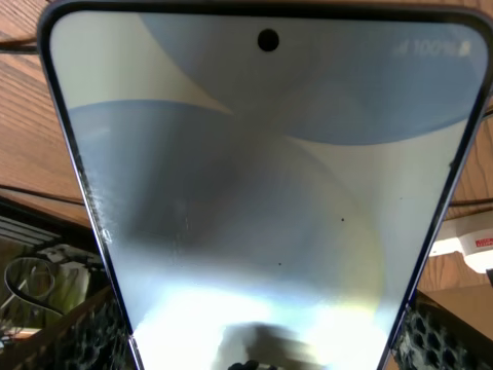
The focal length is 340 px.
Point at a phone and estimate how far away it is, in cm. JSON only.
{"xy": [270, 121], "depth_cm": 6.1}
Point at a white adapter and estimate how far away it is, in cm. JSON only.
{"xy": [483, 234], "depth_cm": 36.1}
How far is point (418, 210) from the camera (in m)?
0.069
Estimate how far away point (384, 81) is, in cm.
5.7
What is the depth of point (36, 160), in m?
0.272
